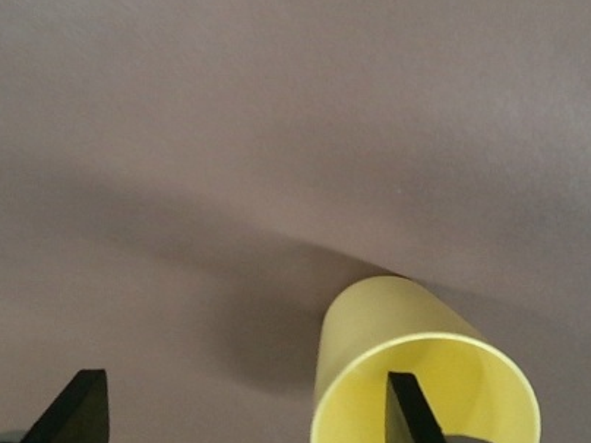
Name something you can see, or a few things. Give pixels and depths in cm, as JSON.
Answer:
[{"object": "cup", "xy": [394, 332], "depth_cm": 17.8}]

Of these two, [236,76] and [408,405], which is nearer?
[408,405]

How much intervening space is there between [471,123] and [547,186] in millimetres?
44

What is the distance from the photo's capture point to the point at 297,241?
9.88 inches

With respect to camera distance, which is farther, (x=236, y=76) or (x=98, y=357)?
(x=98, y=357)

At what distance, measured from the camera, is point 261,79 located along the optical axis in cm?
23.4

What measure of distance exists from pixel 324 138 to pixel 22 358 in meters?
0.171

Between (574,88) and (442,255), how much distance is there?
0.293 ft

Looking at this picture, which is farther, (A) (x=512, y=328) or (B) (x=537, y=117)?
(A) (x=512, y=328)

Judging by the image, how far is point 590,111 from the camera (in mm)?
241

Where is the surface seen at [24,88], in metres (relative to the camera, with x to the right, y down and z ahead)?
(-0.114, -0.056, 0.232)

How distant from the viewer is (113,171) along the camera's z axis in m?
0.241

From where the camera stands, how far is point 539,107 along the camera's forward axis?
0.239m

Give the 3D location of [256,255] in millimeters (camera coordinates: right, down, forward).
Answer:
(-17, 15, 252)

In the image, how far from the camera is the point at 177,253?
0.821 feet

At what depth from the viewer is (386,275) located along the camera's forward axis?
256 mm

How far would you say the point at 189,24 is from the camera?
22.7 centimetres

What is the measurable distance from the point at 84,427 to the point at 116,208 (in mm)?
123
